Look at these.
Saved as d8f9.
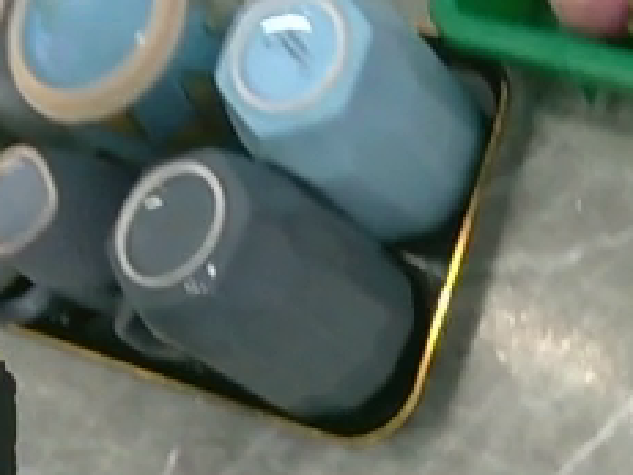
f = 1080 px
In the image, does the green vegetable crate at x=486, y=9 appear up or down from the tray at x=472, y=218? up
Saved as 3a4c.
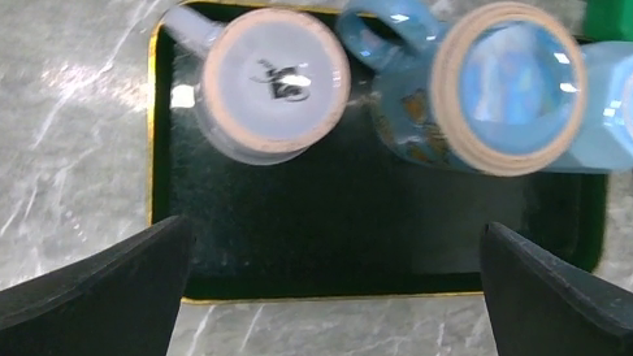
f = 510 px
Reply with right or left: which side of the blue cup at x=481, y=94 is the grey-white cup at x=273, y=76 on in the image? left
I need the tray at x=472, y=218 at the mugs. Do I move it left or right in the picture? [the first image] left
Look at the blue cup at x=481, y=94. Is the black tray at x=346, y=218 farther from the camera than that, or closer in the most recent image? farther
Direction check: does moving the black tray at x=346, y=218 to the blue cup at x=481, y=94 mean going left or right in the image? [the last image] right
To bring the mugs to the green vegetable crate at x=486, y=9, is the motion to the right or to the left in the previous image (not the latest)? right
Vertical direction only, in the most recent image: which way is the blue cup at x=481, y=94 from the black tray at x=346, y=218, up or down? up
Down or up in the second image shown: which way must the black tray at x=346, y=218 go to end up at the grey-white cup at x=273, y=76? up
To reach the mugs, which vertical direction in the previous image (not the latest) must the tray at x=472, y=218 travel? down
